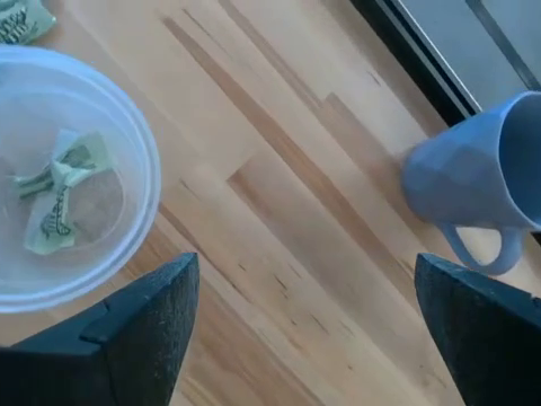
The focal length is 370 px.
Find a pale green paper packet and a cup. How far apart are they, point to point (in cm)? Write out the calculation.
Pale green paper packet: at (19, 24), depth: about 21.5 cm
Cup: at (500, 175), depth: about 20.9 cm
Gap across the image: about 29.5 cm
Depth gap = 21.5 - 20.9 = 0.6 cm
Straight-line distance = sqrt(gap across the image^2 + depth gap^2) = sqrt(29.5^2 + 0.6^2) = 29.5 cm
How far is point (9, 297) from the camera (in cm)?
14.1
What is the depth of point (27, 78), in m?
0.157
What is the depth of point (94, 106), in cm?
17.6
